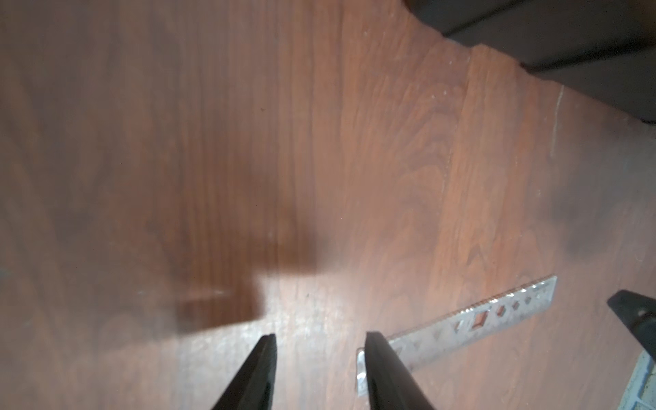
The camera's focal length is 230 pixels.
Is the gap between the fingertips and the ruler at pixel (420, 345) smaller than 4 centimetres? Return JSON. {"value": false}
